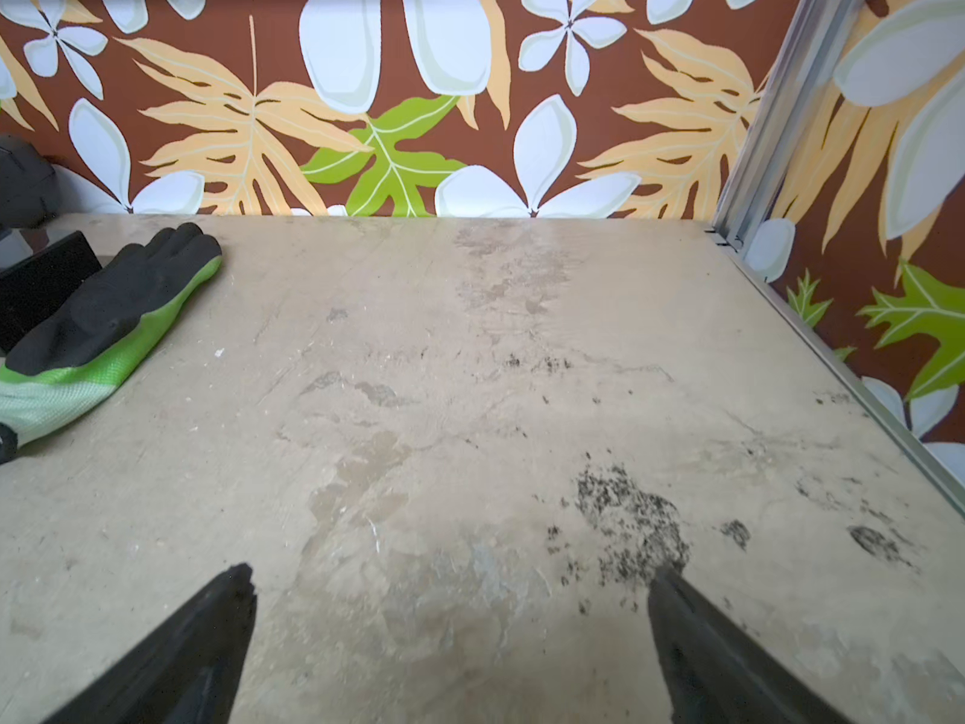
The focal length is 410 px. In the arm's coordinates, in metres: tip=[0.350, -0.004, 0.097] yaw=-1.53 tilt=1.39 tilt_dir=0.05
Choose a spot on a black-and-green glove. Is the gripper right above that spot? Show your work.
Black-and-green glove: pixel (85, 339)
Spot straight below the gripper: (446, 709)
Gap right in the picture: about -0.244 m
Gap up in the picture: about 0.178 m
Picture right, in the arm's axes = (cos(yaw), sin(yaw)) = (cos(-1.53), sin(-1.53)) = (0.041, -0.999)
Picture up, in the arm's axes = (-sin(yaw), cos(yaw)) = (0.999, 0.041)
Move = gap right * picture right + gap up * picture up = -0.244 * (0.041, -0.999) + 0.178 * (0.999, 0.041) = (0.168, 0.251) m
Goal = tip + move = (0.350, -0.004) + (0.168, 0.251) = (0.518, 0.247) m
Length of the move = sqrt(0.168^2 + 0.251^2) = 0.302 m
Lined up (within 0.02 m)? 0.302 >= 0.02, so no
